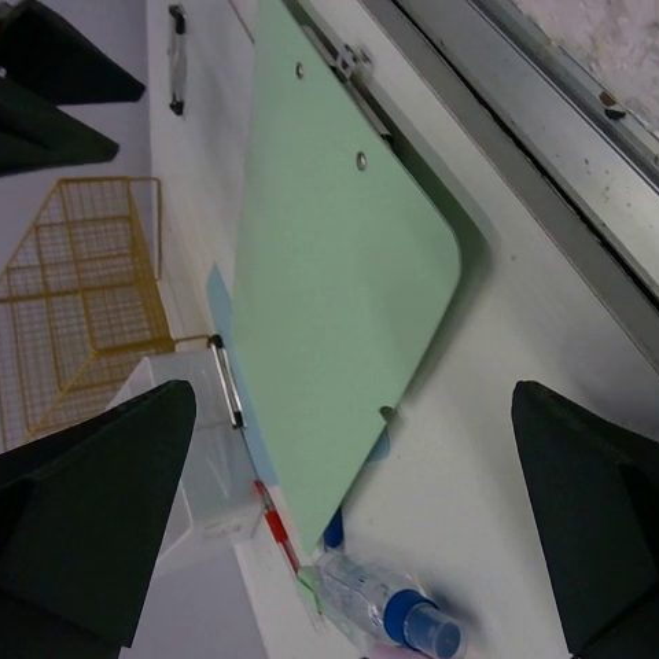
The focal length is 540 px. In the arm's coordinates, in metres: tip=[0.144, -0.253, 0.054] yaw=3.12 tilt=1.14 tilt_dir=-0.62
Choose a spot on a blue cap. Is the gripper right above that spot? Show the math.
Blue cap: at (412, 618)
Going straight down, the gripper lands at: (510, 355)
Error right in the image: about -0.025 m
Error up in the image: about -0.128 m
Image right, in the arm's axes = (cos(yaw), sin(yaw)) = (cos(3.12), sin(3.12)) = (-1.000, 0.022)
Image up, in the arm's axes = (-sin(yaw), cos(yaw)) = (-0.022, -1.000)
Move = error right * image right + error up * image up = -0.025 * (-1.000, 0.022) + (-0.128) * (-0.022, -1.000) = (0.028, 0.127) m
Target = tip + move = (0.144, -0.253) + (0.028, 0.127) = (0.172, -0.126) m
Length of the move = sqrt(0.028^2 + 0.127^2) = 0.130 m
Lined up (within 0.02 m)? 0.130 >= 0.02, so no
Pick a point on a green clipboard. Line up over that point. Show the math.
Green clipboard: at (342, 275)
Going straight down, the gripper lands at: (510, 355)
Error right in the image: about -0.119 m
Error up in the image: about 0.002 m
Image right, in the arm's axes = (cos(yaw), sin(yaw)) = (cos(3.12), sin(3.12)) = (-1.000, 0.022)
Image up, in the arm's axes = (-sin(yaw), cos(yaw)) = (-0.022, -1.000)
Move = error right * image right + error up * image up = -0.119 * (-1.000, 0.022) + 0.002 * (-0.022, -1.000) = (0.119, -0.005) m
Target = tip + move = (0.144, -0.253) + (0.119, -0.005) = (0.263, -0.258) m
Length of the move = sqrt(0.119^2 + (-0.005)^2) = 0.119 m
Lined up before the move (within 0.02 m)? 0.119 >= 0.02, so no
